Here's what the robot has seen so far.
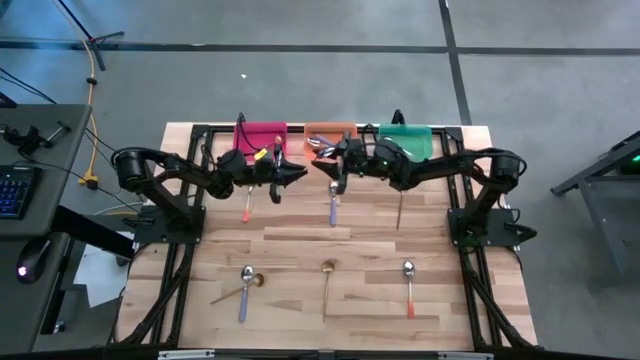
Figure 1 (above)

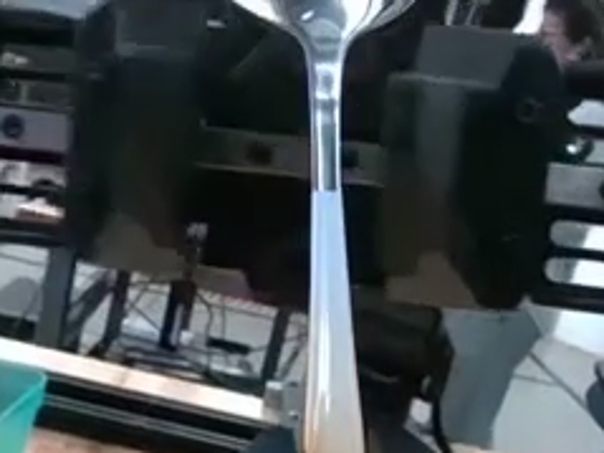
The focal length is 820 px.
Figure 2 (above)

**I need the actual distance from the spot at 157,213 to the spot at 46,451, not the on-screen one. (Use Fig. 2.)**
roughly 0.417 m

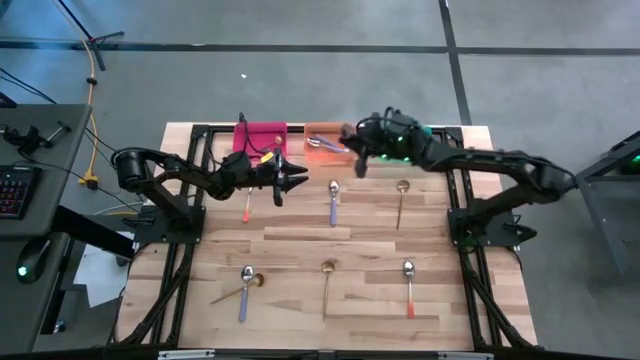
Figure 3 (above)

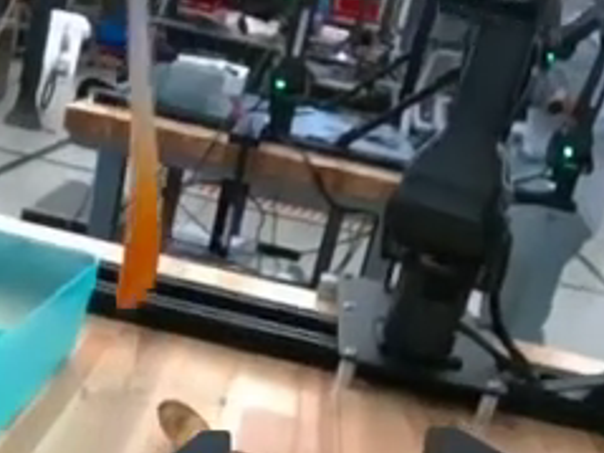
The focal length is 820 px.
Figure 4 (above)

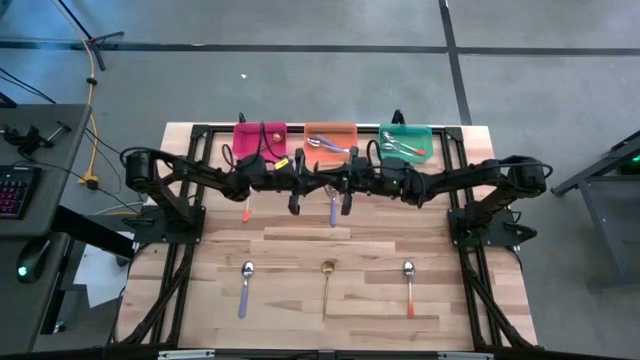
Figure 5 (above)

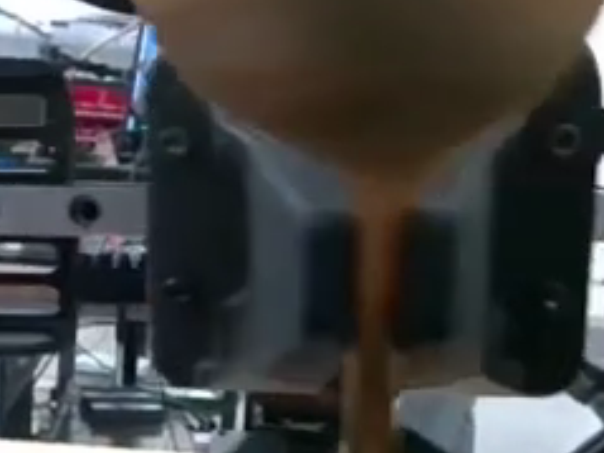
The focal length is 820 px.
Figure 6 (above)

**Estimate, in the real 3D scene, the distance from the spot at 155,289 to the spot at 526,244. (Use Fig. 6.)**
roughly 0.062 m

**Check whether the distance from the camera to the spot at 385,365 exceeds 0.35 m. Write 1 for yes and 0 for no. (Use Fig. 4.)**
1

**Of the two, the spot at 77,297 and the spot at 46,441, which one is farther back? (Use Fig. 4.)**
the spot at 77,297

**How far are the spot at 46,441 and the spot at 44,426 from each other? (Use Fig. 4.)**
roughly 0.016 m

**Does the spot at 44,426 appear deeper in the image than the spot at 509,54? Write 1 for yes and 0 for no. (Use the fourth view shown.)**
0

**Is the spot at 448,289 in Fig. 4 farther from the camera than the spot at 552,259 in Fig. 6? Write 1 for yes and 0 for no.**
1

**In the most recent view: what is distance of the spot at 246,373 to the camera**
roughly 0.124 m

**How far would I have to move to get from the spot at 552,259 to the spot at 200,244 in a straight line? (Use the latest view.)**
roughly 0.058 m

